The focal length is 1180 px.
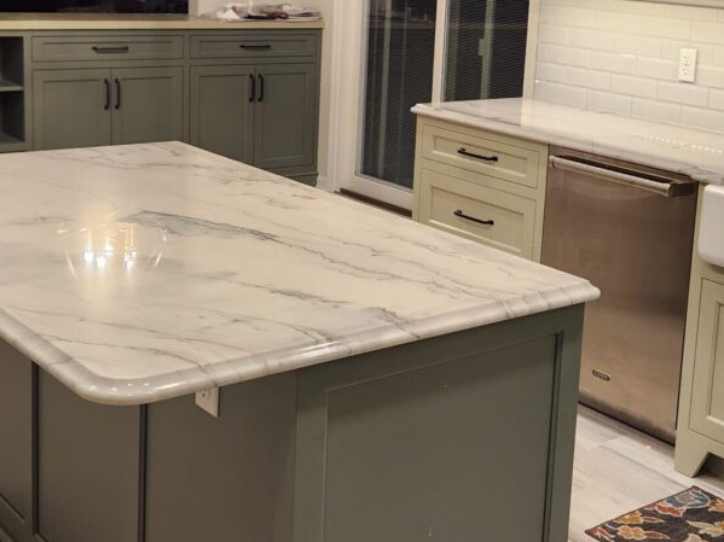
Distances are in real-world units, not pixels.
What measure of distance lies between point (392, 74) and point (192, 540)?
14.6 ft

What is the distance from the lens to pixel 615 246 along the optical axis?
11.6 ft

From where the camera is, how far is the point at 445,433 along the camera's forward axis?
2.01 m

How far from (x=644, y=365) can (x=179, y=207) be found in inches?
64.0

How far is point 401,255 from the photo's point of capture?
2.26 meters

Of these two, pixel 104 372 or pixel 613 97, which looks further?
pixel 613 97

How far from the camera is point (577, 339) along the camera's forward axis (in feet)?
7.04

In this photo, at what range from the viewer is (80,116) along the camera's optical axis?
5.87 metres

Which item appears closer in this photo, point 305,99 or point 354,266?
point 354,266

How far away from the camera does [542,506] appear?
220cm

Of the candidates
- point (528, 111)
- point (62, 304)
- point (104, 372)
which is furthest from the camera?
point (528, 111)

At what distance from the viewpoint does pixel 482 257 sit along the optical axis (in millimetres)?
2258

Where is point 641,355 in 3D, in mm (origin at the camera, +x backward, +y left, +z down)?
(-3550, -848, 256)

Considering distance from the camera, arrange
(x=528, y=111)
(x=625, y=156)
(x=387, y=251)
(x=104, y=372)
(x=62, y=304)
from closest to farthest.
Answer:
(x=104, y=372) < (x=62, y=304) < (x=387, y=251) < (x=625, y=156) < (x=528, y=111)

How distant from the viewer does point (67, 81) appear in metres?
5.79

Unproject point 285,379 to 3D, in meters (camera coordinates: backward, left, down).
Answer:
(-1.80, 0.11, 0.16)

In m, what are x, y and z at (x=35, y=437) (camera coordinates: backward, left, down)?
(-2.63, 0.70, 0.36)

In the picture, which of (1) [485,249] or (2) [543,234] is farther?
(2) [543,234]

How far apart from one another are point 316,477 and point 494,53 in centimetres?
401

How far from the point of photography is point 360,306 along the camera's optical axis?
1.92 metres

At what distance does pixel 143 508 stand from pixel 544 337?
806 millimetres

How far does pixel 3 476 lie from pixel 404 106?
3782 mm

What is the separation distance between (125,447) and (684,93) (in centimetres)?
248
